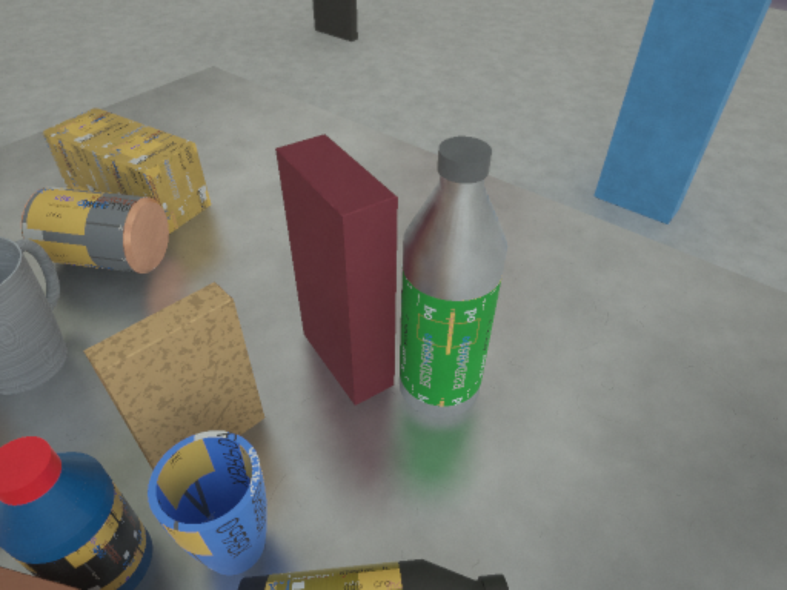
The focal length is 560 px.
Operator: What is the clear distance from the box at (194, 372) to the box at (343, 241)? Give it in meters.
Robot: 0.065
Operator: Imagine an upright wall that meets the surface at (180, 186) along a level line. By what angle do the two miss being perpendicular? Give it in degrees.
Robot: 90
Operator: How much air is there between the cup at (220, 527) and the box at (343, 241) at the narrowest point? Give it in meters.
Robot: 0.101
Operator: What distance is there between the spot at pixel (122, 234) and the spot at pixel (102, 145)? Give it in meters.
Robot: 0.139
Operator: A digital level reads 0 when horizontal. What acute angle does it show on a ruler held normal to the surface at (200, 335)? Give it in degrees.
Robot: 0
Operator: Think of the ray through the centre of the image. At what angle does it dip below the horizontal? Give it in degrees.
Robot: 44
